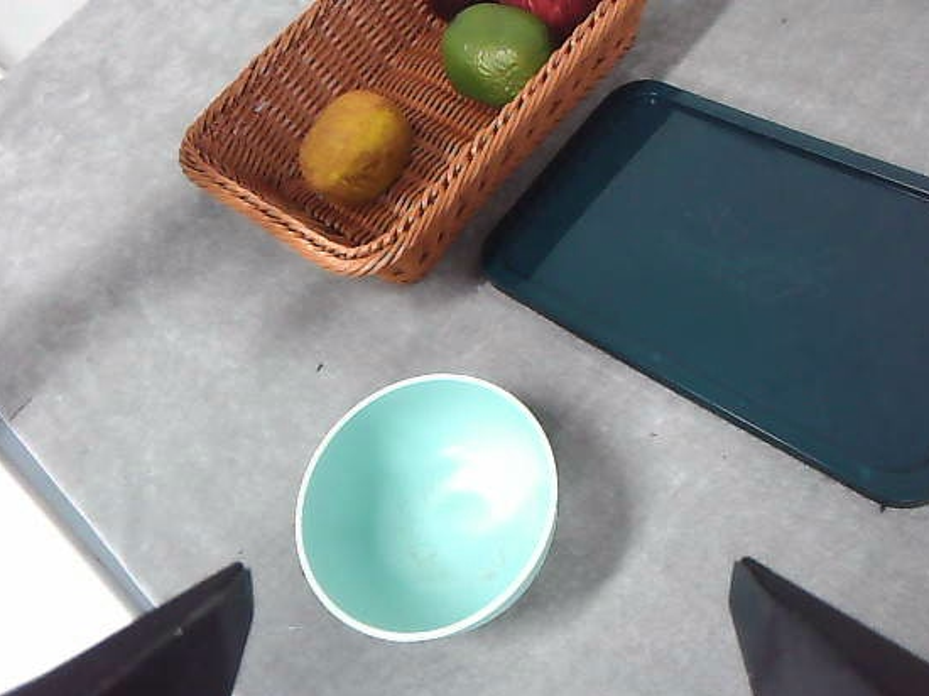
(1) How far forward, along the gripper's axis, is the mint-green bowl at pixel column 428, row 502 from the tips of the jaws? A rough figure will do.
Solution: 24cm.
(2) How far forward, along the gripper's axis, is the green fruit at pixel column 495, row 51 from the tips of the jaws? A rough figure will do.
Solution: 38cm.
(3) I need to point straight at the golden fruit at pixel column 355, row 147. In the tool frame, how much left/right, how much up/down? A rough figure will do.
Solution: Left 8cm, up 5cm.
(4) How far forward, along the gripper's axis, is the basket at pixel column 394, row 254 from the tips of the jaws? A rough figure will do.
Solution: 29cm.
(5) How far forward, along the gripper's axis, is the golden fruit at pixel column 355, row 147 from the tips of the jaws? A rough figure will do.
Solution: 37cm.
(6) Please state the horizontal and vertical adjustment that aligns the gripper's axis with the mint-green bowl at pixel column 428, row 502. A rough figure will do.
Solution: Left 3cm, down 12cm.
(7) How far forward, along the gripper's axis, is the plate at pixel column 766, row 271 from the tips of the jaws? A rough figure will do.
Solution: 29cm.
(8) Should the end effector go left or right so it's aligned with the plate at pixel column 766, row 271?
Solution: Right.
